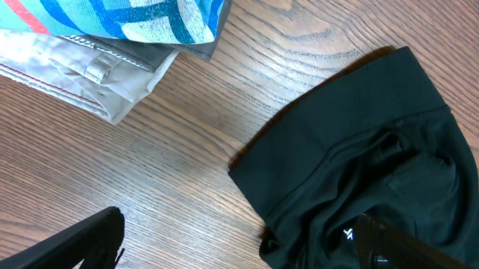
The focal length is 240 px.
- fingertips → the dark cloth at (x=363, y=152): 166 mm
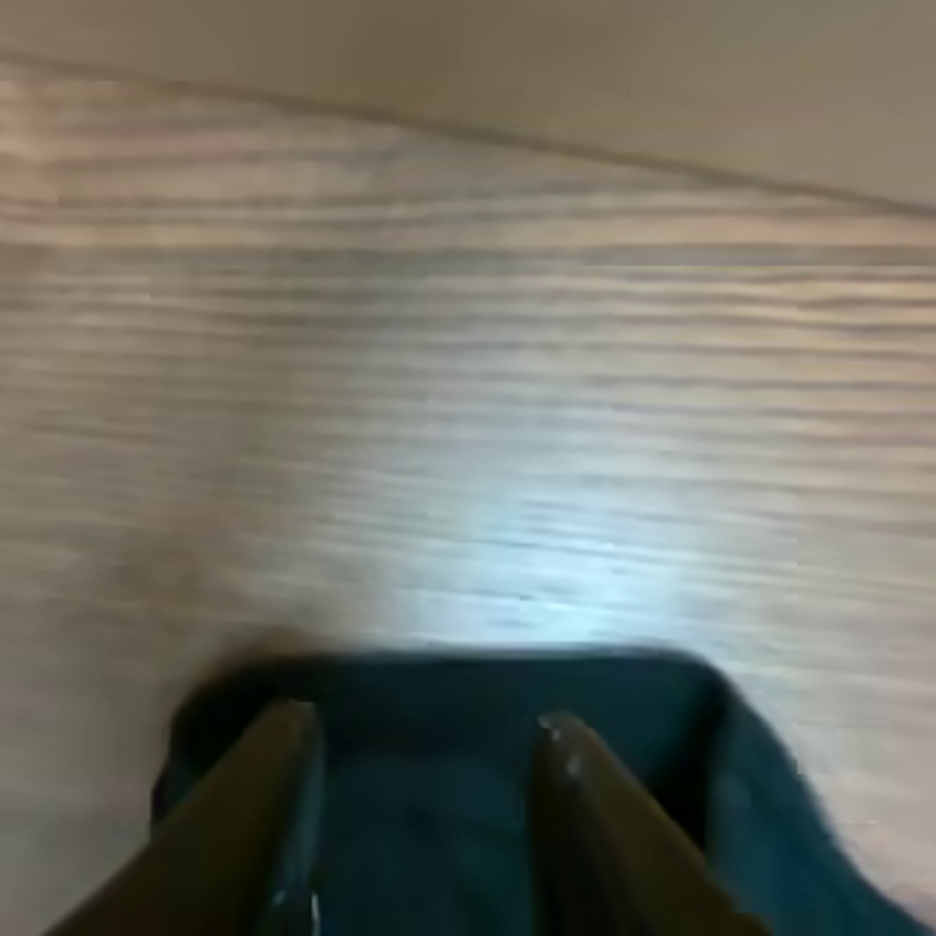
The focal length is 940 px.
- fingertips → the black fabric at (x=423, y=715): 112 mm
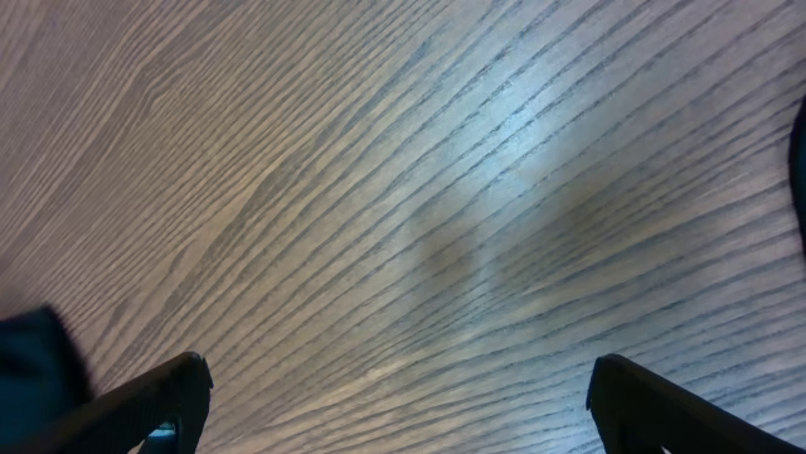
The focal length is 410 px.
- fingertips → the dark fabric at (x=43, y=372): 348 mm
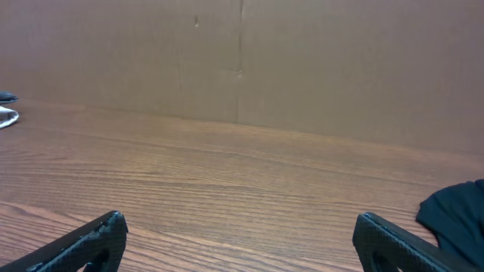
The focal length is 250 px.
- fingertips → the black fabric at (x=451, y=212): 416 mm
